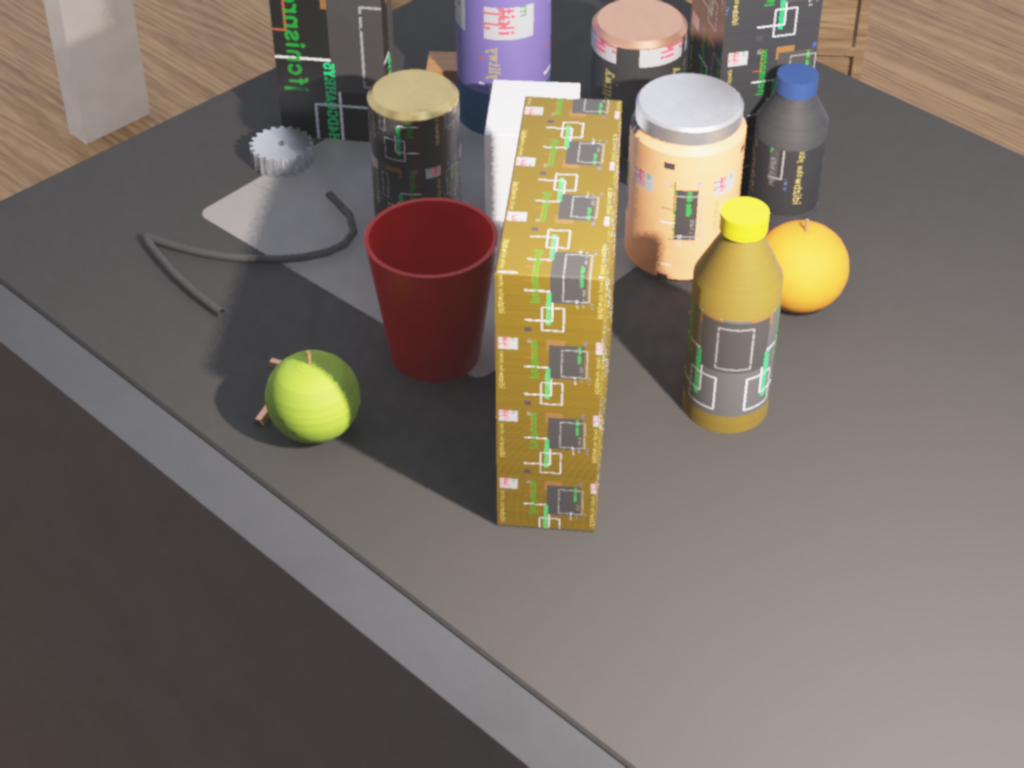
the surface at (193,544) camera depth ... 2.1 feet.
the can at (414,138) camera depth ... 4.2 feet.
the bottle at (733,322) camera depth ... 3.7 feet.
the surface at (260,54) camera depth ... 10.1 feet.
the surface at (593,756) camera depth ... 1.7 feet.
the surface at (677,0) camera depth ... 5.3 feet.
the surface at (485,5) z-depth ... 4.5 feet.
